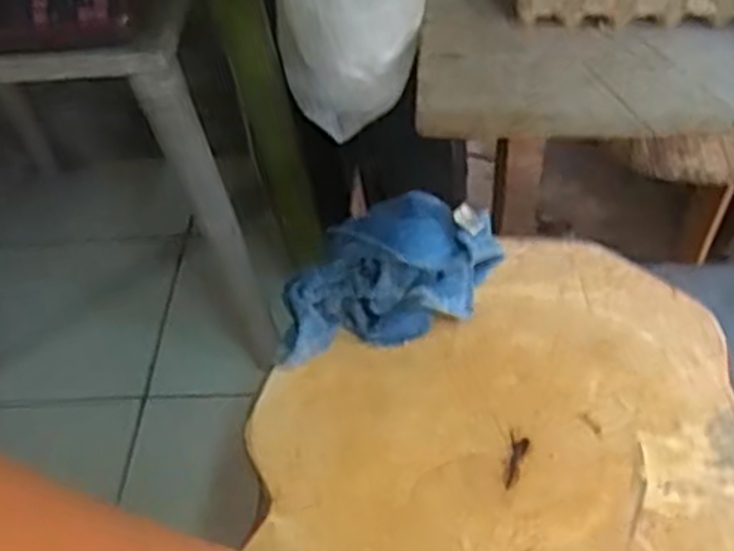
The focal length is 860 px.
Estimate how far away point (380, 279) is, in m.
0.662
